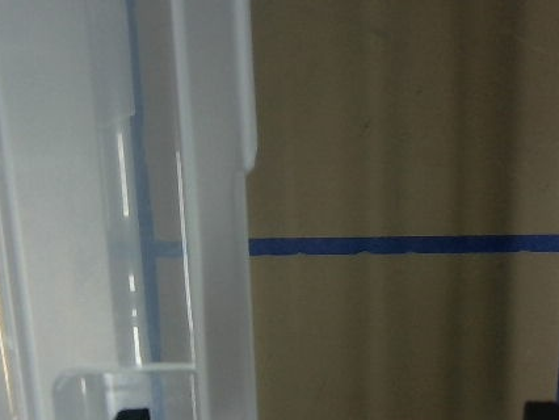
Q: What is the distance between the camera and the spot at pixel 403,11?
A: 12.1 inches
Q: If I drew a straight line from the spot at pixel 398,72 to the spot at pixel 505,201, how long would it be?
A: 3.6 inches
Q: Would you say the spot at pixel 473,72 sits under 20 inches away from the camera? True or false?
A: true
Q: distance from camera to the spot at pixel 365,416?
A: 14.1 inches
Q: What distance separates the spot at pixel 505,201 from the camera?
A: 12.8 inches
